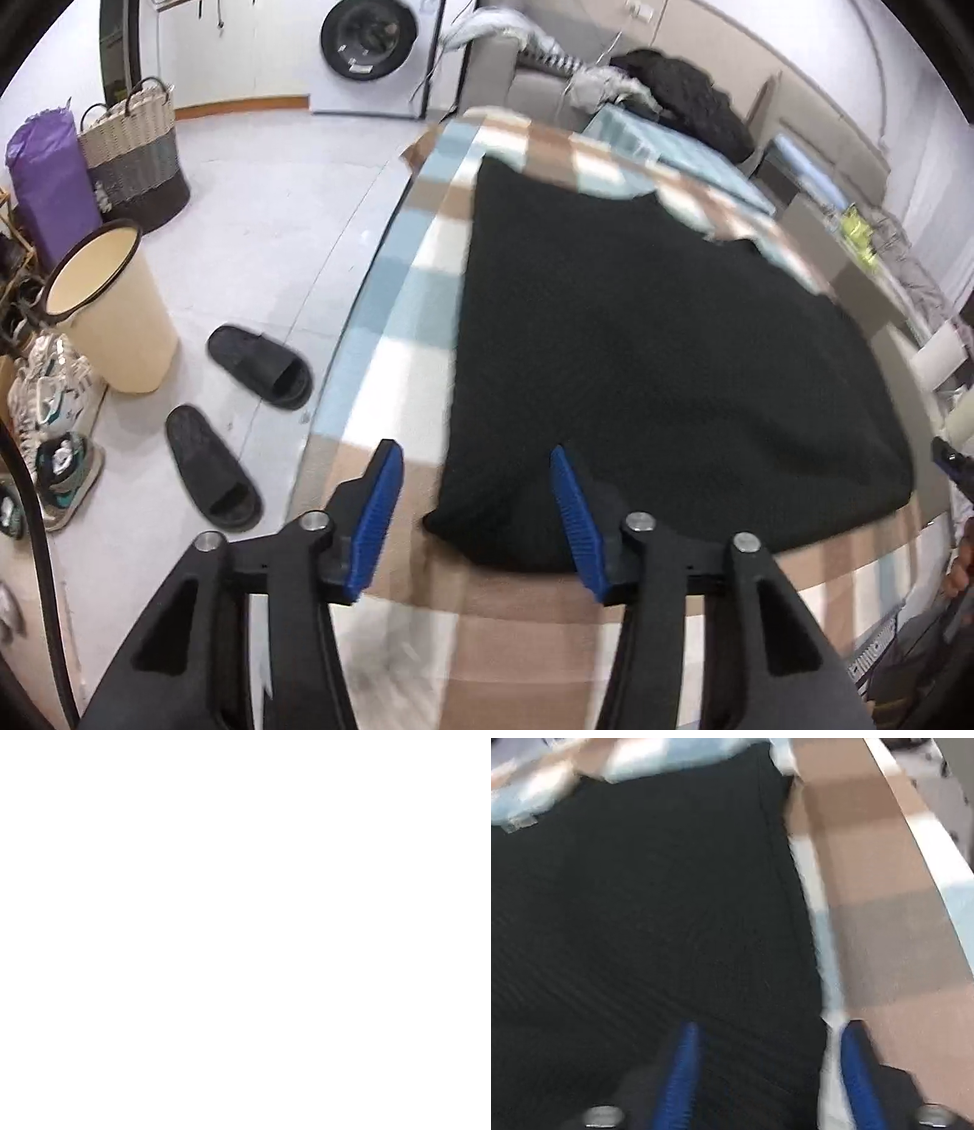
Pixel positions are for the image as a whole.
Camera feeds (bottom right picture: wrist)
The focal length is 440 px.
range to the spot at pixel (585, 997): 22.9 cm.
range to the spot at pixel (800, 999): 19.8 cm.
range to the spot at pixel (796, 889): 24.0 cm.
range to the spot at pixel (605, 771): 45.5 cm.
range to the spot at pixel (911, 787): 28.6 cm.
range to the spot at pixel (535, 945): 26.4 cm.
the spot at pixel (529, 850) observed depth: 34.3 cm.
